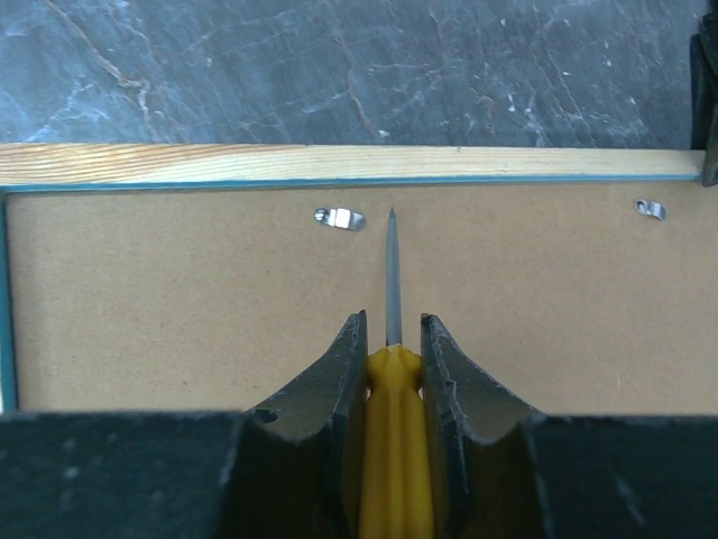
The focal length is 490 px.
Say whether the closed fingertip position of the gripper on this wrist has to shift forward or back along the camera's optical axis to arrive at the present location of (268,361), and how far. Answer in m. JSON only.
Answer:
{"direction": "forward", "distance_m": 0.061}

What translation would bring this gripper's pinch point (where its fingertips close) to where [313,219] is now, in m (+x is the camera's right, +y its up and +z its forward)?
(-0.032, 0.039, 0.068)

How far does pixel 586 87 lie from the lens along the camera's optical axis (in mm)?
264

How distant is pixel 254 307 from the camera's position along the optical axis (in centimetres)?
21.0

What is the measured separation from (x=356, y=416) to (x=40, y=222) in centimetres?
16.0

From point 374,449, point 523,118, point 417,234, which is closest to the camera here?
point 374,449

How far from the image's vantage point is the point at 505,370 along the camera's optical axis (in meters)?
0.23

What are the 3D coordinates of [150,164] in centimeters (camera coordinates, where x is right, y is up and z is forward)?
(-7.9, 4.0, 19.3)

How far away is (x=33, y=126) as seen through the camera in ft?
0.65

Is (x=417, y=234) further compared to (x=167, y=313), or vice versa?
(x=417, y=234)

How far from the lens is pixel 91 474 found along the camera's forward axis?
0.03 meters

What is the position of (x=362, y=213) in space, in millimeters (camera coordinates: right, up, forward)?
(2, 25, 219)

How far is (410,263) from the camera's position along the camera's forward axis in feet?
0.73

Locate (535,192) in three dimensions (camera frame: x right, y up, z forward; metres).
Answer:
(0.090, 0.039, 0.240)

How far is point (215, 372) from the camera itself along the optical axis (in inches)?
8.04

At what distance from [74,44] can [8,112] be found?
0.04 metres

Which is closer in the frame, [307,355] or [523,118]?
[307,355]

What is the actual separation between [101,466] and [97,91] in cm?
21.0

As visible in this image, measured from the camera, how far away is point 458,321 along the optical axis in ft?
0.74

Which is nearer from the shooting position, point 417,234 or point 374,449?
point 374,449

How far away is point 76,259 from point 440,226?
0.15 metres

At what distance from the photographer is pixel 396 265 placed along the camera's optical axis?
0.721 feet

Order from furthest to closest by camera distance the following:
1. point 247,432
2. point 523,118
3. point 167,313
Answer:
point 523,118 → point 167,313 → point 247,432

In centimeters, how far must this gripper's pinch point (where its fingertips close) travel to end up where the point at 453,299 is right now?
8.4

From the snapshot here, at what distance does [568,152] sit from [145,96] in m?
0.20

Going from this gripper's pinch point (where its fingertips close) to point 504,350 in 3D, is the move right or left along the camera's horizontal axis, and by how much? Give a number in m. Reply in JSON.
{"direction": "right", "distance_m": 0.059}

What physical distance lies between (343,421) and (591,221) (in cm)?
21.9
